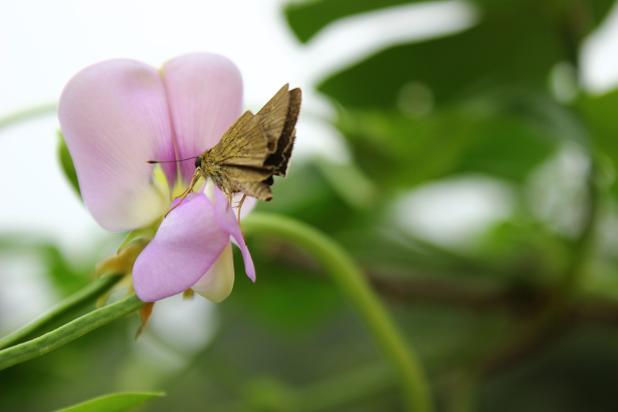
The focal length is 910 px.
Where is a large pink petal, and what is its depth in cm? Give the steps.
Position in the image: (119, 141)
Edges: (108, 61), (128, 227)
Apparent size = sqrt((128 - 108)**2 + (227 - 61)**2) = 167 px
True size ~ 2.2 cm
Distance from the camera = focal length * true size / apparent size = 910 * 2.2 / 167 = 12.0 cm
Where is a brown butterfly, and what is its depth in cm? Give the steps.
Position in the image: (252, 149)
Edges: (165, 215), (300, 92)
Apparent size = sqrt((300 - 165)**2 + (215 - 92)**2) = 183 px
True size ~ 2.1 cm
Distance from the camera = focal length * true size / apparent size = 910 * 2.1 / 183 = 10.4 cm
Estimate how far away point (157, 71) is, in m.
0.122
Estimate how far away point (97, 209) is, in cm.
11.7
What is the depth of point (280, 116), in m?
0.104
